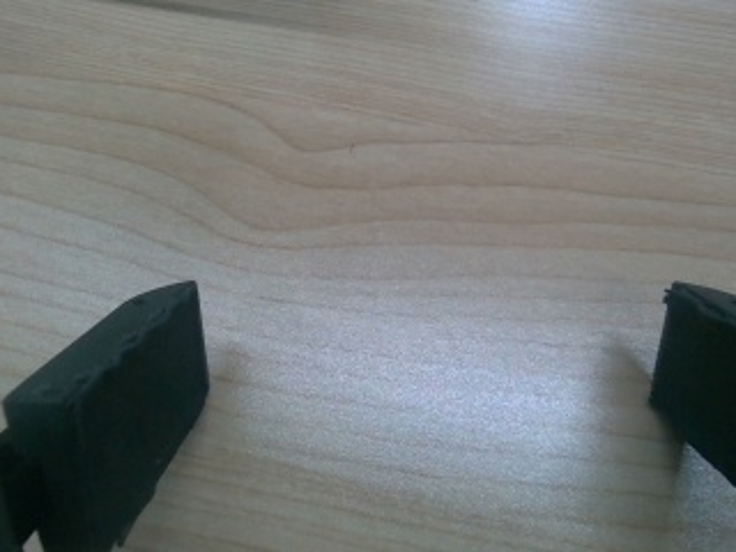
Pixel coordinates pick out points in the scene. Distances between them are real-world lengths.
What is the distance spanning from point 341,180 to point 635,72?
90mm

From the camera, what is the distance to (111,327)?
0.234 ft

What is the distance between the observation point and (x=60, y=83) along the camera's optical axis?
143mm

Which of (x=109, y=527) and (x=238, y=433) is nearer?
(x=109, y=527)

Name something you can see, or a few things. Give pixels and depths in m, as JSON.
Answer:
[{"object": "table", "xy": [417, 148], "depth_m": 0.128}]

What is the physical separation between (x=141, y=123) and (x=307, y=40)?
0.053m

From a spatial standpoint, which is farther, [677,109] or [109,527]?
[677,109]

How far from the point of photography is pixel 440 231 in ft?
0.381

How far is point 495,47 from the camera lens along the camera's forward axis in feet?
0.472

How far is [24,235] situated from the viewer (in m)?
0.119

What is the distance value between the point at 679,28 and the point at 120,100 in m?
0.164

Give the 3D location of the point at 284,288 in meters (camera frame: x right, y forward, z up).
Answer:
(-0.018, 0.111, -0.003)

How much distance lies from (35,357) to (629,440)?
0.120m

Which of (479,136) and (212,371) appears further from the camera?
(479,136)

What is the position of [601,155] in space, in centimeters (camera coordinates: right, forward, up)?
(6.0, 12.5, 3.1)

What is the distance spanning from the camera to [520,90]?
0.136 meters

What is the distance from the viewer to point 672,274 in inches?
4.29

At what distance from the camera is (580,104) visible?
0.133 m
